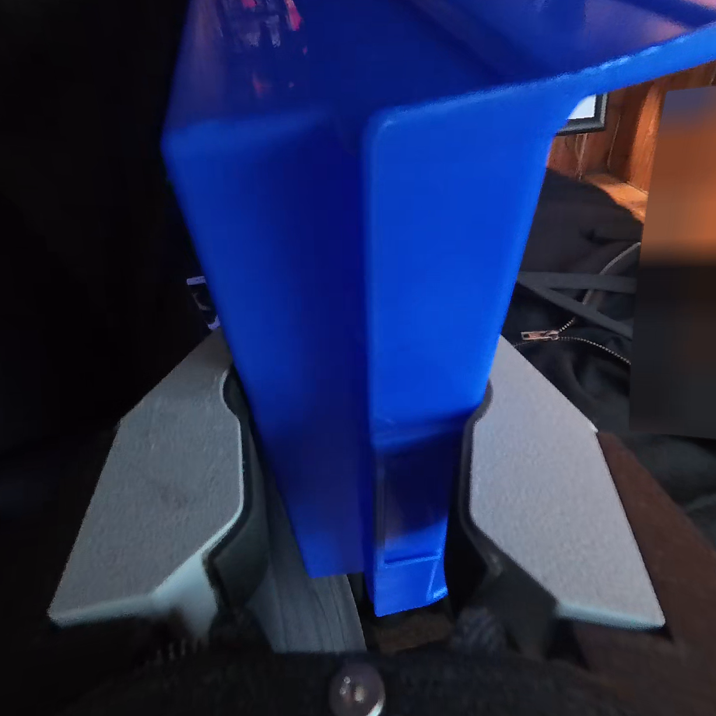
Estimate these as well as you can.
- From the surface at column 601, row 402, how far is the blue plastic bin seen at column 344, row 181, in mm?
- roughly 350 mm
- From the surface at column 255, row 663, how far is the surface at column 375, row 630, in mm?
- roughly 244 mm
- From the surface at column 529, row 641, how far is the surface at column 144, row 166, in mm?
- roughly 237 mm
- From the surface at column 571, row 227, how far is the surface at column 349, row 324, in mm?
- roughly 449 mm
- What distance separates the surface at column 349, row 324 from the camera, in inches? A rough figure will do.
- roughly 3 in
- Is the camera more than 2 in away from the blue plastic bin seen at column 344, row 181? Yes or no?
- yes
